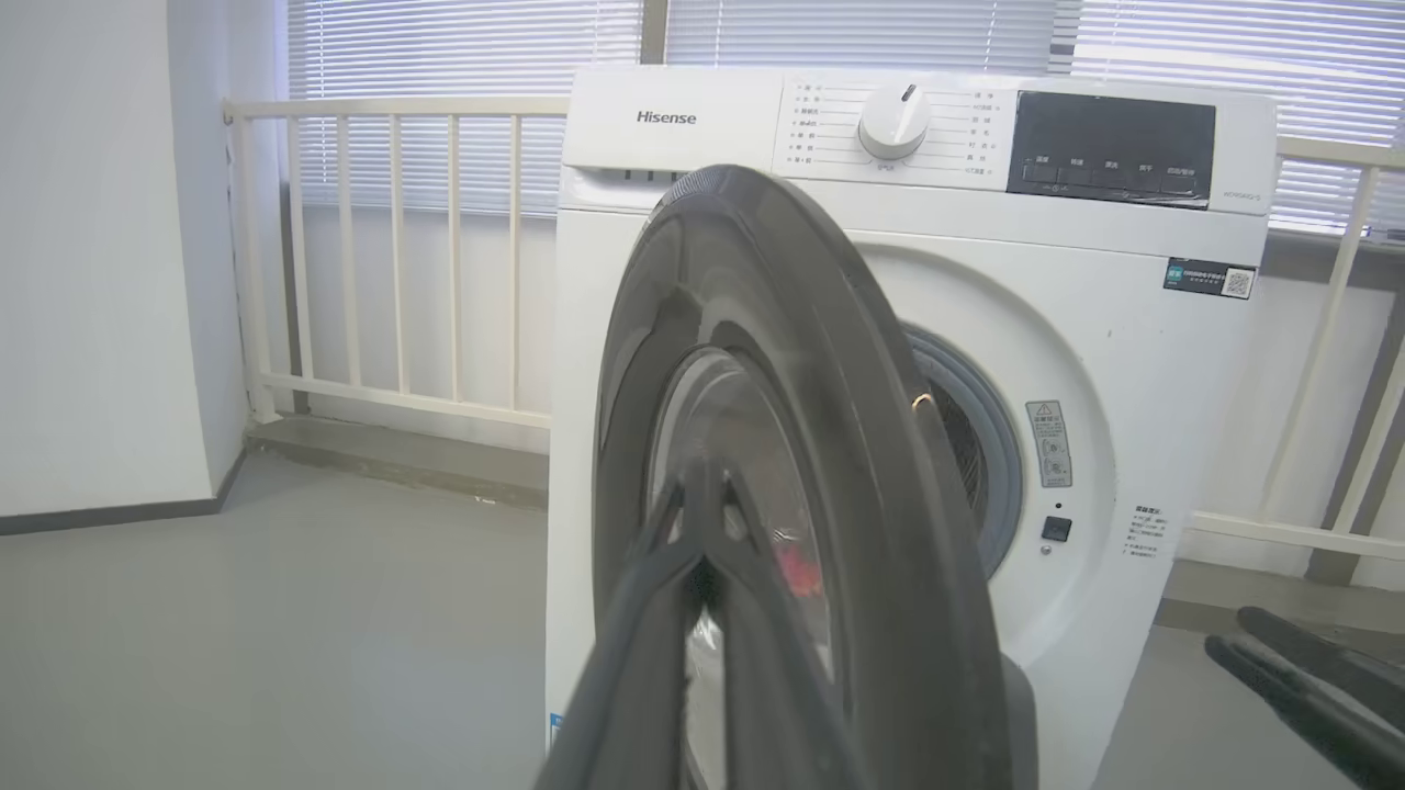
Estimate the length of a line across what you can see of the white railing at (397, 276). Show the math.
Real size ~ 83.1 cm
Opposite edges: (397, 99), (397, 405)
Size in the image = 405 - 99 = 306 px
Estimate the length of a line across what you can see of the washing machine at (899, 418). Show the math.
Real size ~ 57.1 cm
Opposite edges: (553, 389), (1213, 446)
Size in the image = sqrt((1213 - 553)**2 + (446 - 389)**2) = 662 px
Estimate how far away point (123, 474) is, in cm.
118.7
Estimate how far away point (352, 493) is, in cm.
144.8
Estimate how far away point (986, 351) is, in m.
0.457
